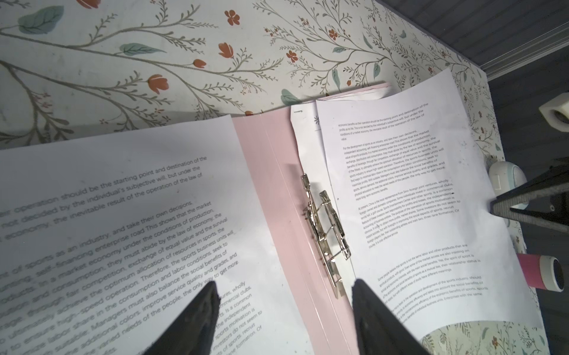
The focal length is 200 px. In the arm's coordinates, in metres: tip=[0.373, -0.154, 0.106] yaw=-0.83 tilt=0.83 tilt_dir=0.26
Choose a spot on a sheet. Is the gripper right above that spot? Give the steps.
Sheet: pixel (437, 263)
Where the gripper would land: (237, 266)
Offset right in the picture ≈ 0.272 m
Offset up in the picture ≈ -0.015 m
Picture right, in the arm's axes = (cos(yaw), sin(yaw)) = (cos(-0.83), sin(-0.83)) = (0.675, -0.738)
Picture up, in the arm's axes = (-sin(yaw), cos(yaw)) = (0.738, 0.675)
Move = offset right × picture right + offset up × picture up = 0.272 × (0.675, -0.738) + (-0.015) × (0.738, 0.675) = (0.173, -0.211) m
Target = tip + move = (0.373, -0.154) + (0.173, -0.211) = (0.546, -0.365) m
Distance to move = √(0.173² + (-0.211)²) = 0.273 m
Lined up (within 0.02 m)? 0.273 ≥ 0.02, so no
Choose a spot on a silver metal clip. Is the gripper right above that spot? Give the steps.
Silver metal clip: pixel (311, 211)
Where the gripper would land: (237, 266)
Offset right in the picture ≈ 0.072 m
Offset up in the picture ≈ 0.045 m
Picture right, in the arm's axes = (cos(yaw), sin(yaw)) = (cos(-0.83), sin(-0.83)) = (0.675, -0.738)
Picture up, in the arm's axes = (-sin(yaw), cos(yaw)) = (0.738, 0.675)
Move = offset right × picture right + offset up × picture up = 0.072 × (0.675, -0.738) + 0.045 × (0.738, 0.675) = (0.082, -0.023) m
Target = tip + move = (0.373, -0.154) + (0.082, -0.023) = (0.455, -0.177) m
Distance to move = √(0.082² + (-0.023)²) = 0.085 m
Lined up (within 0.02 m)? 0.085 ≥ 0.02, so no
